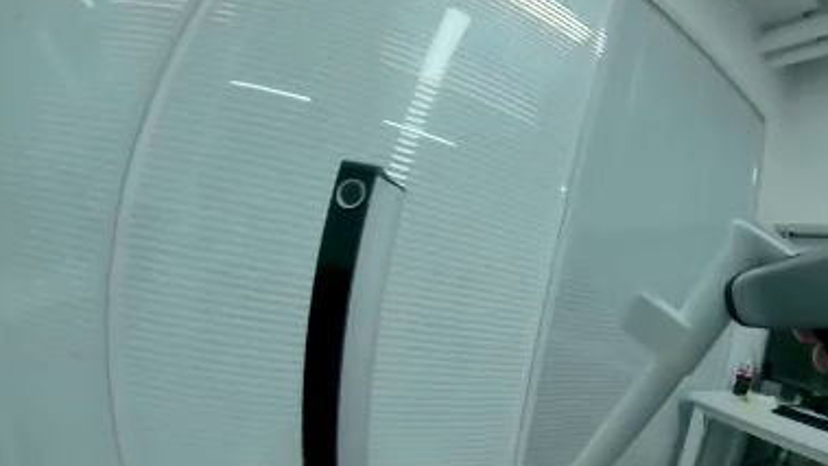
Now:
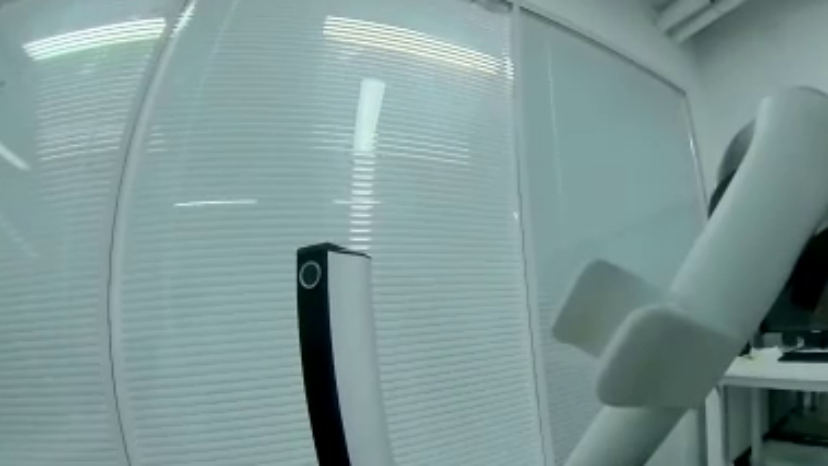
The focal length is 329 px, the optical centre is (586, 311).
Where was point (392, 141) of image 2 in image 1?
[461, 77]
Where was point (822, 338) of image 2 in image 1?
[820, 402]
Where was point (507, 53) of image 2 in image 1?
[604, 25]
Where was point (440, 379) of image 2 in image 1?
[440, 331]
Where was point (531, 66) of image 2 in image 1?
[623, 45]
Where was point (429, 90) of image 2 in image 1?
[514, 38]
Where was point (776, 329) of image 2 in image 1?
[778, 378]
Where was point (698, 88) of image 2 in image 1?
[778, 119]
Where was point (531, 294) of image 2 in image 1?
[555, 273]
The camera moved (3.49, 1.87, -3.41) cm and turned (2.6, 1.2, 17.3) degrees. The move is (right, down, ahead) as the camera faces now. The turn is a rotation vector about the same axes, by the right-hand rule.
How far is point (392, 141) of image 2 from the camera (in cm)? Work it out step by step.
Match in image 1: (461, 77)
Lens distortion: too large to triangulate
Depth: about 80.1 cm
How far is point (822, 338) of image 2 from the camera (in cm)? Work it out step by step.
Match in image 1: (820, 402)
Lens distortion: too large to triangulate
Depth: about 147.1 cm
